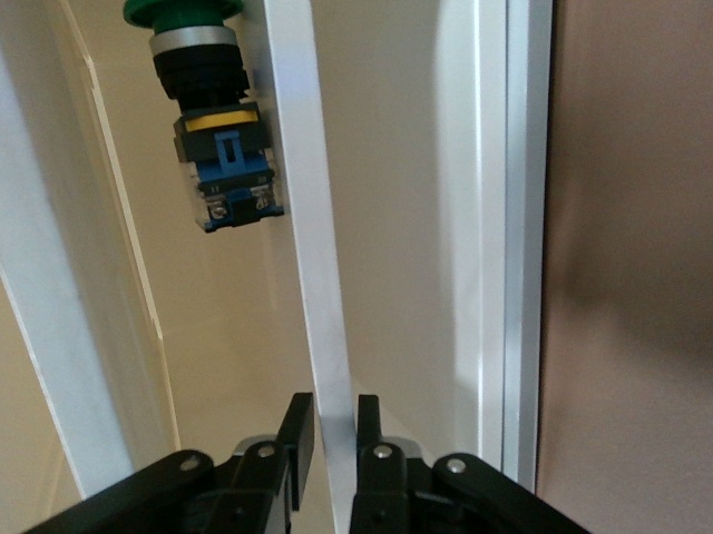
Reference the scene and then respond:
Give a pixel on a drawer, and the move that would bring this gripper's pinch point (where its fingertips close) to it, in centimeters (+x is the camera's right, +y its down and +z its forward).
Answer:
[316,279], offset (-0.2, -6.0, -3.8)

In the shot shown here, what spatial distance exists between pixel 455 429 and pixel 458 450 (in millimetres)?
11

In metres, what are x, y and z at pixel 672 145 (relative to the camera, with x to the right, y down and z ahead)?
(0.086, -0.035, 0.118)

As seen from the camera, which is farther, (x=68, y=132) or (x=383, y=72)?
(x=383, y=72)

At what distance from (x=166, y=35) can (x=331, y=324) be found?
9.8cm

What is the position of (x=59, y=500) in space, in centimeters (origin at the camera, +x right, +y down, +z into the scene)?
(-17.5, 13.3, 24.9)

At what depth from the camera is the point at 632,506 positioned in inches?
5.93

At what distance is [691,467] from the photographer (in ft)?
0.427

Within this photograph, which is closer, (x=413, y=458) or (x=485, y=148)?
(x=413, y=458)

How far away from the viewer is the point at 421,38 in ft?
0.547

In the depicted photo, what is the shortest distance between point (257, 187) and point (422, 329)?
0.370ft

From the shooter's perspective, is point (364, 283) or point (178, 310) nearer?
point (364, 283)

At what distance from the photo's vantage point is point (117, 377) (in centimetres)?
12.2

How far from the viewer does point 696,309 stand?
12.0 cm

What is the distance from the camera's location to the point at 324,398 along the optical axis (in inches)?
5.36

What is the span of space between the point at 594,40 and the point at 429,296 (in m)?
0.115

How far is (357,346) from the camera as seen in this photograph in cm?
28.7

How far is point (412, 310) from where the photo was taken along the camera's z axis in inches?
8.55
